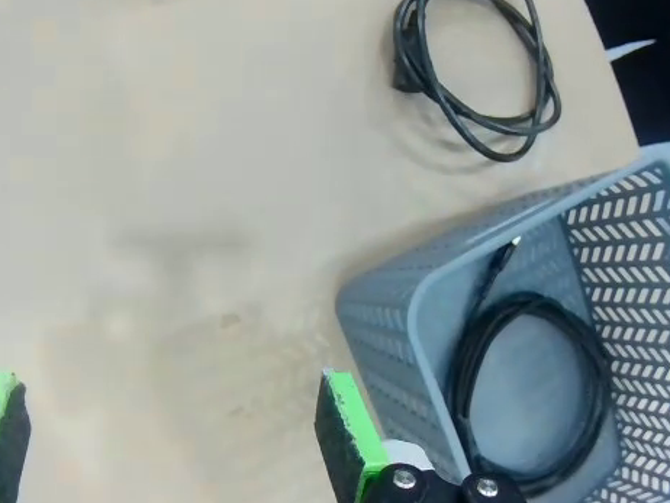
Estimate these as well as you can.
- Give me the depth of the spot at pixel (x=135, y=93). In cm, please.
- 31.4 centimeters
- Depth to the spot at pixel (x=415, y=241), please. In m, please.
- 0.330 meters
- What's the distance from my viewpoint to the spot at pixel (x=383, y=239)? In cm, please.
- 33.2 centimeters
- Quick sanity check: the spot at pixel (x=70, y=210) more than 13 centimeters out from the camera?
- Yes
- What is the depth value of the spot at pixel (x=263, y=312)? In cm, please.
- 33.9 centimeters
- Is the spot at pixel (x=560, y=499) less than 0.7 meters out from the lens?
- Yes
